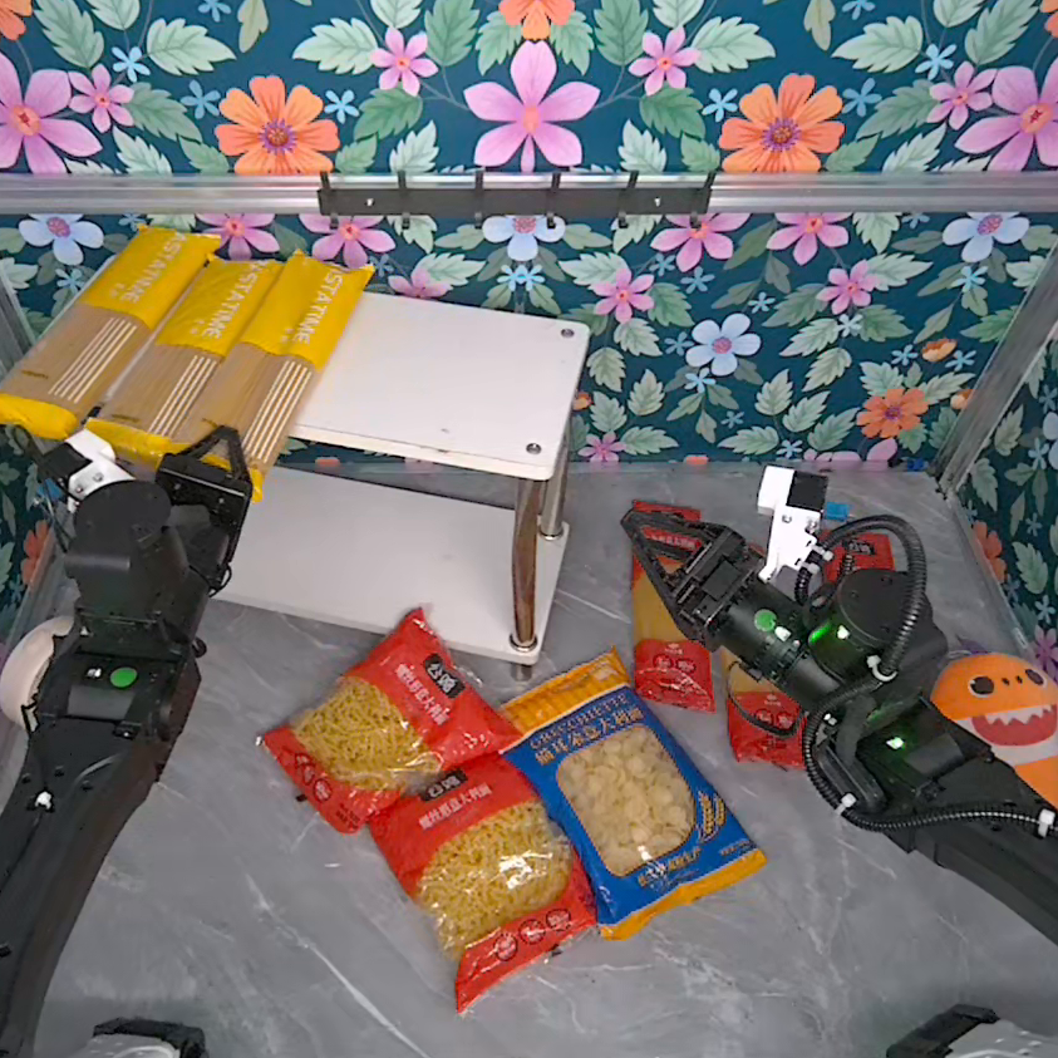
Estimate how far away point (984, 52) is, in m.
0.854
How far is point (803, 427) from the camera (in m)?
1.218
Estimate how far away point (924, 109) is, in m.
0.896
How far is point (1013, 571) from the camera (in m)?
1.141
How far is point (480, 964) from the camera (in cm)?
79.2
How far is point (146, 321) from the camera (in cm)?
85.4
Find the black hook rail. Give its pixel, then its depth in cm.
(692, 201), 93.7 cm
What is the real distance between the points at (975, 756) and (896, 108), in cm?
65.3
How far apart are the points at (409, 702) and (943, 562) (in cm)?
67.3
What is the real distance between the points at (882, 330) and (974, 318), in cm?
10.1
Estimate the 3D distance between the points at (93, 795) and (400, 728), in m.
0.450
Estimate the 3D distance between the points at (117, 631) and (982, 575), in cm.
107.1
